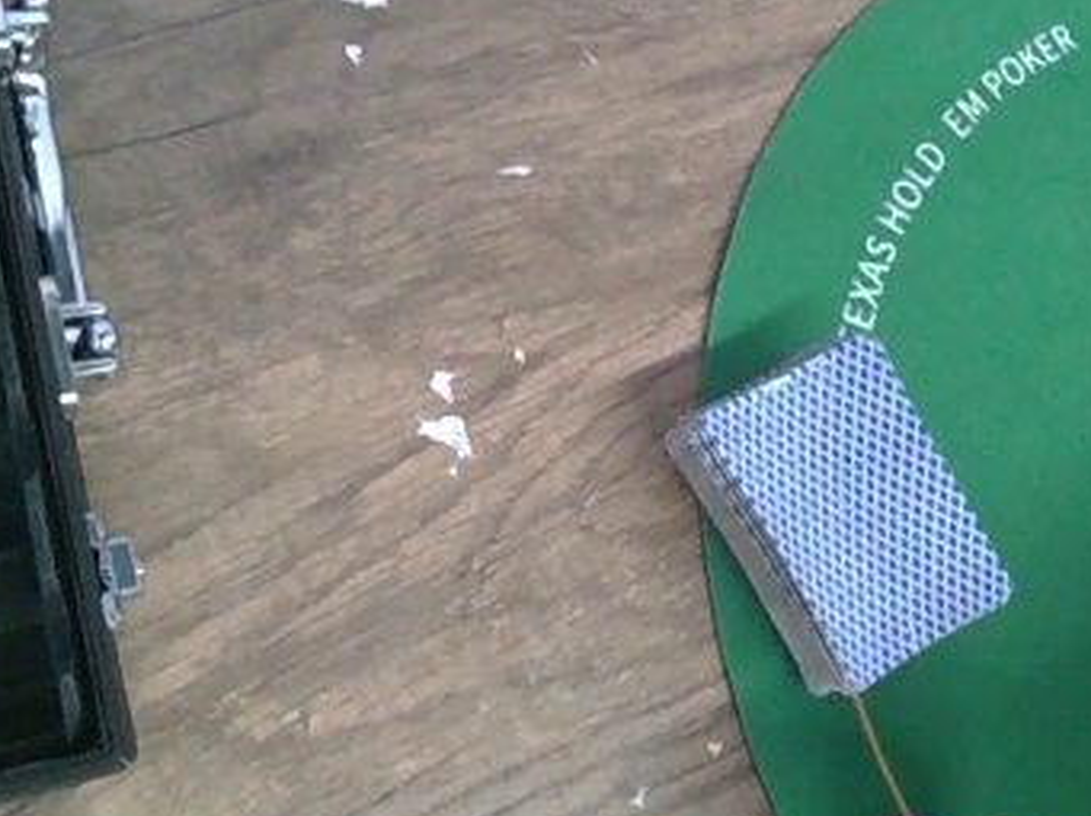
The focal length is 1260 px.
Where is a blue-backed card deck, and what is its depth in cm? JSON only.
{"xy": [814, 468], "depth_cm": 34.9}
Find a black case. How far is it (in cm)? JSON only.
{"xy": [11, 580], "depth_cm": 29.8}
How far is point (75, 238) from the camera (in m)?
0.34
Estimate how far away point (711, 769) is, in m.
0.35
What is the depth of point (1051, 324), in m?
0.42
